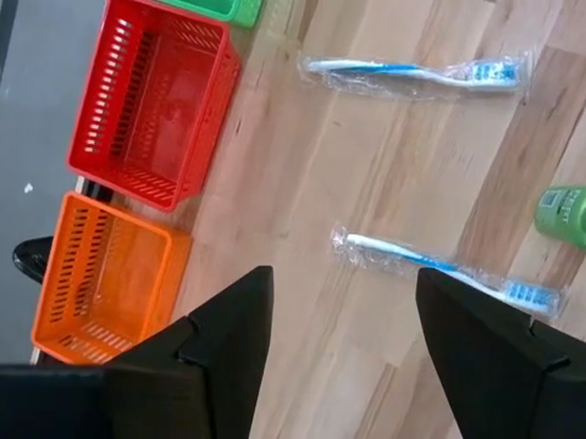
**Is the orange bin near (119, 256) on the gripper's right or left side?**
Left.

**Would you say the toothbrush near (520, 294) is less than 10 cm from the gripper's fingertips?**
No.

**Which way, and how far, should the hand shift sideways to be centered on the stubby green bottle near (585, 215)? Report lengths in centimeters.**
Right: 14.2 cm.

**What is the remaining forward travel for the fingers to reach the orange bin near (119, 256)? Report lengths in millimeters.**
259 mm.

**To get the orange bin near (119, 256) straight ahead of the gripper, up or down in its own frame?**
Down.

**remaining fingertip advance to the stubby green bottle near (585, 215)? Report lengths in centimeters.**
10.9 cm.

